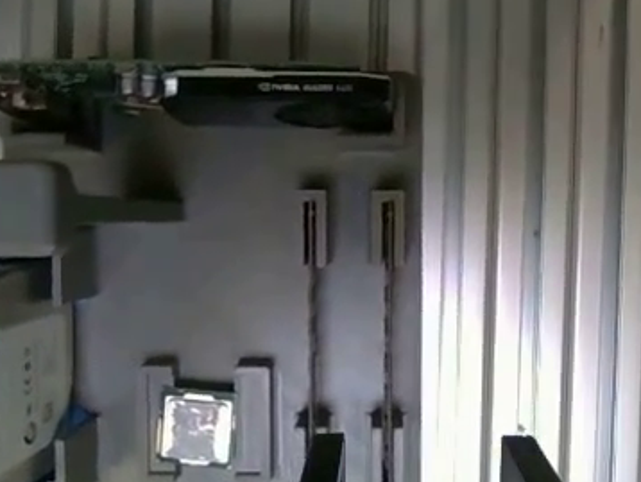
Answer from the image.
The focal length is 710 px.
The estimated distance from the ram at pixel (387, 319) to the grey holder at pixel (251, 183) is 9.4 cm.
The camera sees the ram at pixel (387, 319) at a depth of 34.6 cm.
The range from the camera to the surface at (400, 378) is 34.8 cm.
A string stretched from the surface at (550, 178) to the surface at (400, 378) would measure 12.4 cm.
